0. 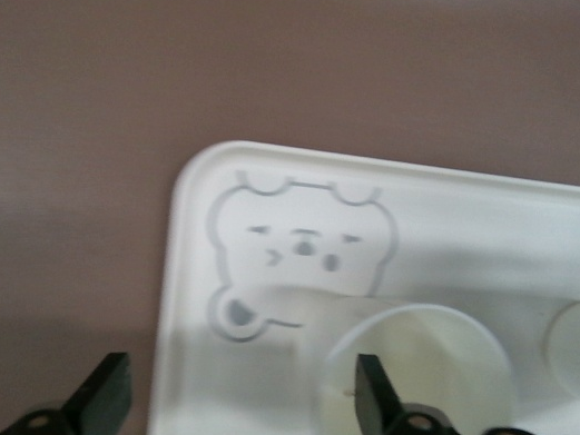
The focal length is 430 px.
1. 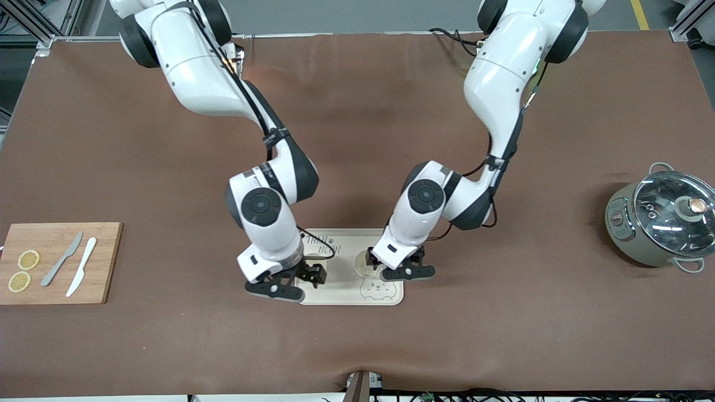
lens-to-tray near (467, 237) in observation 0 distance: 24.9 centimetres.
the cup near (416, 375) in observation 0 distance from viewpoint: 23.3 centimetres.
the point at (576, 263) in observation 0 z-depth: 26.3 centimetres.
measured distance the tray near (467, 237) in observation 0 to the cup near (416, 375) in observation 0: 8.2 centimetres.
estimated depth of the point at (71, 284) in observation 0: 21.0 centimetres.
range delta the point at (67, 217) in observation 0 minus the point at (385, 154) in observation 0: -3.4 centimetres.
